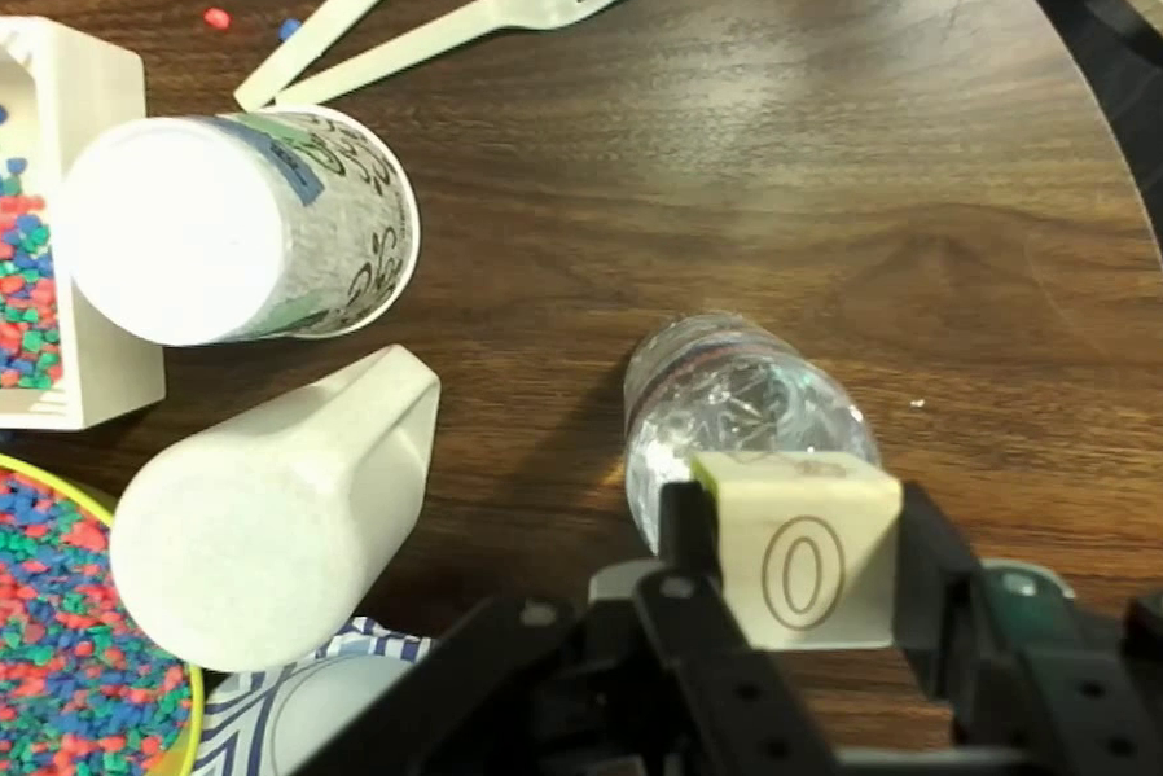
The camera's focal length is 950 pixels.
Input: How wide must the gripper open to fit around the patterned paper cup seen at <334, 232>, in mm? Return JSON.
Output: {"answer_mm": 65}
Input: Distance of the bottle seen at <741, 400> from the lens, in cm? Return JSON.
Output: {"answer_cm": 22.5}
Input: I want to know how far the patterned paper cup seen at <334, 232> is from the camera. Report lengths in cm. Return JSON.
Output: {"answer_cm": 29.6}
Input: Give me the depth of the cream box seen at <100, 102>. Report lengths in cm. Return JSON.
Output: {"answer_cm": 33.2}
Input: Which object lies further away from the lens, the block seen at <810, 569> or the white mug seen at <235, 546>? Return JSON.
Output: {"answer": "white mug"}
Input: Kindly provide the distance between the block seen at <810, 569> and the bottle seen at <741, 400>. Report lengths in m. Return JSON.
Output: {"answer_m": 0.072}
